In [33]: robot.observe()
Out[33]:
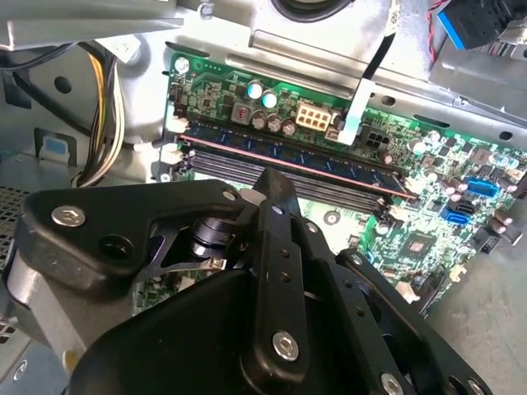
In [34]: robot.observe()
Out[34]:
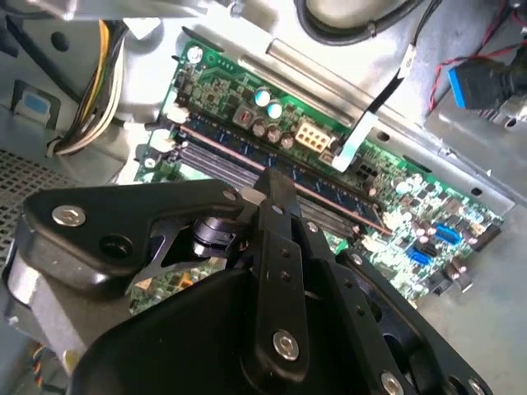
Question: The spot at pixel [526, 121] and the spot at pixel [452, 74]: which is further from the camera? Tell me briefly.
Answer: I'd go with the spot at pixel [452, 74].

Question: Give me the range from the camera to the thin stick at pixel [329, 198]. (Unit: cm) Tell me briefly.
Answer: It's 19.1 centimeters away.

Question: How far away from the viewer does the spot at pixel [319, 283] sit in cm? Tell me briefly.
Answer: Roughly 9.3 centimeters from the viewpoint.

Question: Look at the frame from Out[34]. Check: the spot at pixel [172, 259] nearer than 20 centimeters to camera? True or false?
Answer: true

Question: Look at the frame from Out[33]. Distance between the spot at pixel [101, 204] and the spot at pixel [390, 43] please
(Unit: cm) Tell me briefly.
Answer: 17.2 centimeters or so.

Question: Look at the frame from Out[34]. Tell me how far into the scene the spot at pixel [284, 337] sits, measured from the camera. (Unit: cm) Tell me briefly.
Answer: Maybe 6.5 centimeters.

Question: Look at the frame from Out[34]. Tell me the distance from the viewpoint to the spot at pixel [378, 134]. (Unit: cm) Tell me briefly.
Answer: The camera is 21.1 centimeters from the spot at pixel [378, 134].

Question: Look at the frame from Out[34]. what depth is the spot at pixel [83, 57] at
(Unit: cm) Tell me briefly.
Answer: 18.5 centimeters or so.

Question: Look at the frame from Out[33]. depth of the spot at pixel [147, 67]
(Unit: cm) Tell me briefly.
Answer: Close to 19.2 centimeters.

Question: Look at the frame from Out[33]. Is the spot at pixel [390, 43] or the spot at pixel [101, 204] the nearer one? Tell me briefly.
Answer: The spot at pixel [101, 204], it seems.

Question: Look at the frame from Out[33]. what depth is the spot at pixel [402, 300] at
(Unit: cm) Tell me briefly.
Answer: Maybe 10.3 centimeters.

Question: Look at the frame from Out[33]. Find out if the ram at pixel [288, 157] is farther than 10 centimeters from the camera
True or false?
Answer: true

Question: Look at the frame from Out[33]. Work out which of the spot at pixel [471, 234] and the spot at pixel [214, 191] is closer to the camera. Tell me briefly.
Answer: That's the spot at pixel [214, 191].

